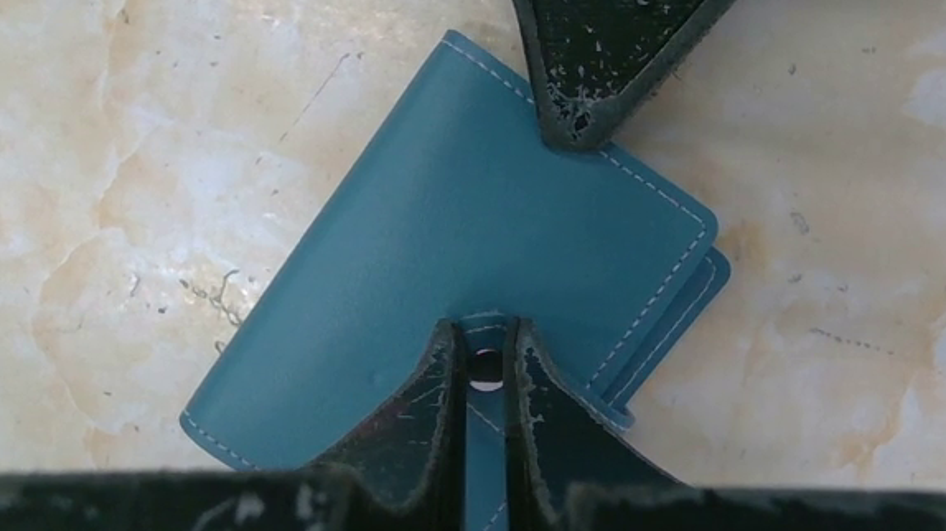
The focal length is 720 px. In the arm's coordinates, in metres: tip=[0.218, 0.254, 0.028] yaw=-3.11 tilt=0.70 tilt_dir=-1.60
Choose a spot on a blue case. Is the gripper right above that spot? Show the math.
Blue case: at (478, 230)
Spot straight below the gripper: (490, 314)
Gap right in the image ≈ -0.002 m
Gap up in the image ≈ 0.022 m
Image right, in the arm's axes = (cos(yaw), sin(yaw)) = (cos(-3.11), sin(-3.11)) = (-1.000, -0.032)
Image up, in the arm's axes = (-sin(yaw), cos(yaw)) = (0.032, -1.000)
Move = gap right * image right + gap up * image up = -0.002 * (-1.000, -0.032) + 0.022 * (0.032, -1.000) = (0.003, -0.022) m
Goal = tip + move = (0.218, 0.254) + (0.003, -0.022) = (0.221, 0.232) m
Distance to move = sqrt(0.003^2 + (-0.022)^2) = 0.022 m
Lined up (within 0.02 m)? 0.022 >= 0.02, so no
